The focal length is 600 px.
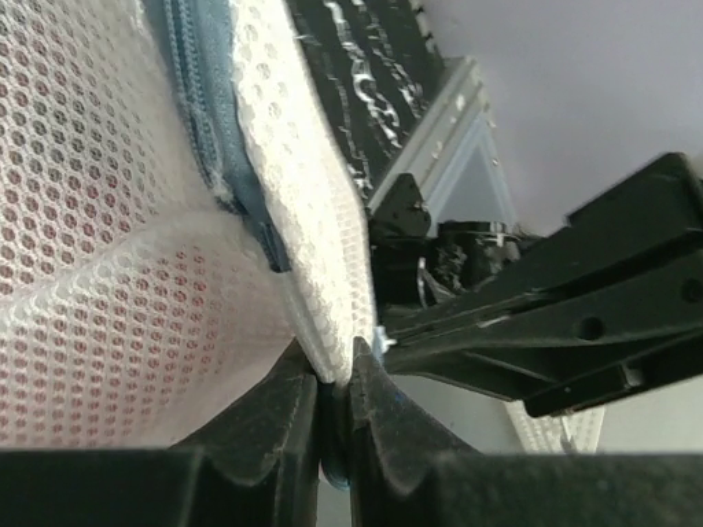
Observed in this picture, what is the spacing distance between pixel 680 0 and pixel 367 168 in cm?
30.8

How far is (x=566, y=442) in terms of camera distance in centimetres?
77.4

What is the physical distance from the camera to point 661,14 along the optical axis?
20.93 inches

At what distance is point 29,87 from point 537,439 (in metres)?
0.793

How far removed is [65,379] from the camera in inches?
5.97

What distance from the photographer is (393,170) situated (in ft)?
1.817

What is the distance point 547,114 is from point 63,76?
606 mm

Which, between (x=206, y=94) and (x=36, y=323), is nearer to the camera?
(x=206, y=94)

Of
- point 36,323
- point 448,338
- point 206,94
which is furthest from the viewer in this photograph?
point 448,338

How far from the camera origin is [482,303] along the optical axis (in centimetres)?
21.0

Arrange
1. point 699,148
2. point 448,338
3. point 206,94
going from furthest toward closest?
point 699,148 → point 448,338 → point 206,94

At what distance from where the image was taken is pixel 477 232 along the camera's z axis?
0.432 m

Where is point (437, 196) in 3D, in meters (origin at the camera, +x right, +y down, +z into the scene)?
(0.089, -0.069, 0.621)

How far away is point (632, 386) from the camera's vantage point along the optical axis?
22.0cm

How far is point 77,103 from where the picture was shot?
0.152 metres

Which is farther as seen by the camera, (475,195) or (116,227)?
(475,195)

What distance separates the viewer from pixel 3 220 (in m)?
0.147

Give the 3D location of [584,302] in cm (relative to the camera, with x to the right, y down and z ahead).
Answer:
(7.8, 1.3, 20.1)

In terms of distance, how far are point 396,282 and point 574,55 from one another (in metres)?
0.314

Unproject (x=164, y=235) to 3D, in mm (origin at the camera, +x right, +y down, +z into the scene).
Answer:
(-50, -7, 156)

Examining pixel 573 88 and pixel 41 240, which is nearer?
pixel 41 240

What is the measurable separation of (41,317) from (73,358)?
0.013 m

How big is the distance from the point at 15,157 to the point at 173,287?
5.2 cm
